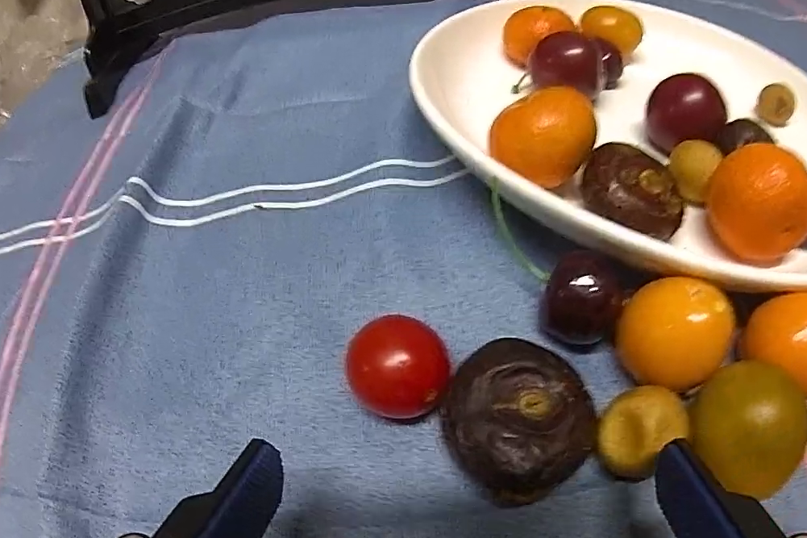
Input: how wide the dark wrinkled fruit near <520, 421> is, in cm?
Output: My estimate is 4.1 centimeters.
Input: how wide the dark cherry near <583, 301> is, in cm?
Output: My estimate is 2.3 centimeters.
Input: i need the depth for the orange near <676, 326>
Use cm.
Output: It's roughly 12.9 centimeters from the lens.
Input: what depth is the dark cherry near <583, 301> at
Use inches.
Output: 5.6 inches.
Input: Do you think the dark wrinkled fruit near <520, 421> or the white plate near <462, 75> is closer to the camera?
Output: The dark wrinkled fruit is nearer the lens.
